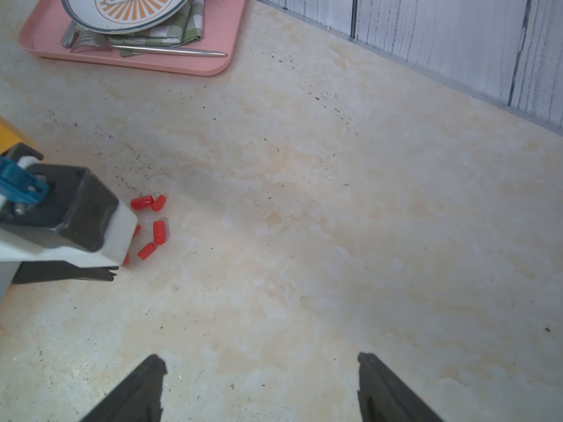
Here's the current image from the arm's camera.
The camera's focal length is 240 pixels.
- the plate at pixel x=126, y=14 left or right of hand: Left
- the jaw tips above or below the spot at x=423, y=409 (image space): Above
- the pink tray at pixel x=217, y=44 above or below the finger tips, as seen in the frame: Above
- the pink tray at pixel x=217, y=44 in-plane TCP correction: Left 2.7in, up 5.9in
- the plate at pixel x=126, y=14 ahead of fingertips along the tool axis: 14.0in
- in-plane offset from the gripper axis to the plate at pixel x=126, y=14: Left 7.7in, up 7.2in
